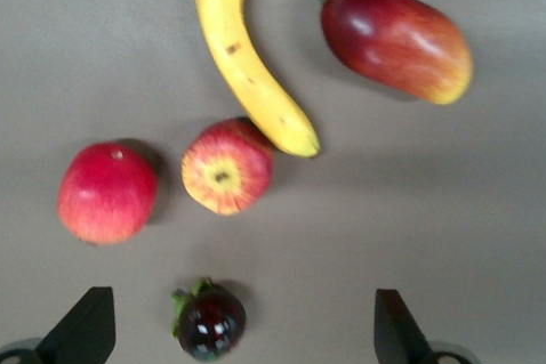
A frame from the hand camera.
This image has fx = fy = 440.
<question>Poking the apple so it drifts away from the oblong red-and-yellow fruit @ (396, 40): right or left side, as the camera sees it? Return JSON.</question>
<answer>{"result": "right"}</answer>
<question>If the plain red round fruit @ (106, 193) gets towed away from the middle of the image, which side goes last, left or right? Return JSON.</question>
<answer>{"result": "right"}</answer>
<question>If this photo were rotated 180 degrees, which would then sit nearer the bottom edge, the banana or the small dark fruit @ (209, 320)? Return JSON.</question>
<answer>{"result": "the banana"}</answer>
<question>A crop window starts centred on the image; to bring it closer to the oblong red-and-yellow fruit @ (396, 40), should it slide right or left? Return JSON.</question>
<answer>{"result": "right"}</answer>
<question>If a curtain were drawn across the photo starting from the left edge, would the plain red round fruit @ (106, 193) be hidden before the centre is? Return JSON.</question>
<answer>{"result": "yes"}</answer>
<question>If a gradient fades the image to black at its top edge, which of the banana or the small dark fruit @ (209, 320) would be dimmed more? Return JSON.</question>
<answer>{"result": "the banana"}</answer>
